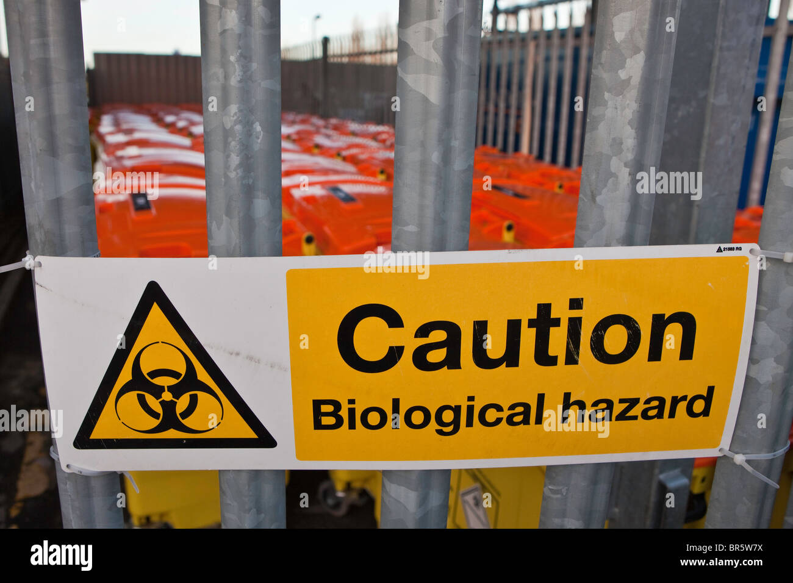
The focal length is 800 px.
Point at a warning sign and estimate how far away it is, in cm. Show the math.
Pixel: (395, 356)
Opposite edges: (45, 367), (745, 350)
Span in the image = sqrt((745 - 45)^2 + (367 - 350)^2) = 700 px
Physical span ≈ 59.0 cm
Distance = focal length * physical span / span in the image = 800 * 59.0 / 700 = 67.4 cm
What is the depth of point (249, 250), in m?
0.647
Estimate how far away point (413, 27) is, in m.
0.613
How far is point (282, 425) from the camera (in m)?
0.683
